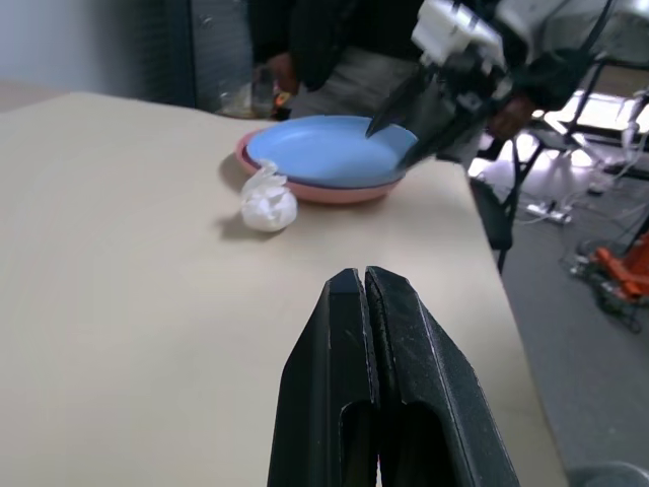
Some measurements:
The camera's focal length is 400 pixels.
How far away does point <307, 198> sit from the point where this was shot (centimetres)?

I'd estimate 38.0 cm.

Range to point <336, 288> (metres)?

Around 0.080 m.

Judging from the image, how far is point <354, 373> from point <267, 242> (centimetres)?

It's about 26.9 cm.

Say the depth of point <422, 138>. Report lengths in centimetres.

37.5 cm from the camera.

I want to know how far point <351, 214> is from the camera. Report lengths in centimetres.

About 37.7 cm from the camera.

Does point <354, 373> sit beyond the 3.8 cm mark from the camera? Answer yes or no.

yes

